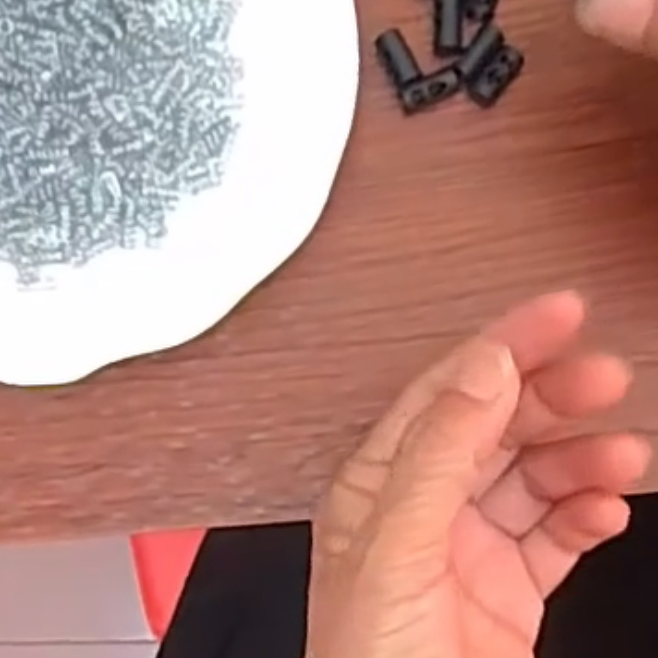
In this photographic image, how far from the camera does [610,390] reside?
0.906 ft

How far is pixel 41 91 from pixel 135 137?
0.034 m

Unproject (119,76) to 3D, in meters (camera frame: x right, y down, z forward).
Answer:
(-0.069, -0.082, 0.343)

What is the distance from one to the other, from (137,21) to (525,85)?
127 mm

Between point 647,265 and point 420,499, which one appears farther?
point 647,265

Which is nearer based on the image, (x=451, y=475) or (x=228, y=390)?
(x=451, y=475)

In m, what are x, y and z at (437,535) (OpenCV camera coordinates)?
(0.025, 0.049, 0.250)

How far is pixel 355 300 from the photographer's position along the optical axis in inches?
13.68

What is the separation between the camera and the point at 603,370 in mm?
275

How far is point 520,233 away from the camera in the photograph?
346 millimetres

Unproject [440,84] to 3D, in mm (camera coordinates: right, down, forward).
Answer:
(35, -78, 346)

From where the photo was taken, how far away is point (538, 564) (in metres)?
0.307

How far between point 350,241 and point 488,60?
2.81 inches

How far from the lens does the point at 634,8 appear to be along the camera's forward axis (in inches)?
11.05

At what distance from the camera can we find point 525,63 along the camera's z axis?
0.350 m

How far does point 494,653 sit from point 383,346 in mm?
105

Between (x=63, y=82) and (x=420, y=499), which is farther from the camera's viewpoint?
(x=63, y=82)

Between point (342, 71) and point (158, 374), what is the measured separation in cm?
11.3

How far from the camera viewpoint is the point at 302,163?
0.332m

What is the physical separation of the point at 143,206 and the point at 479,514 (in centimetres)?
14.3

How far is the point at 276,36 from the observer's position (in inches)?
13.53
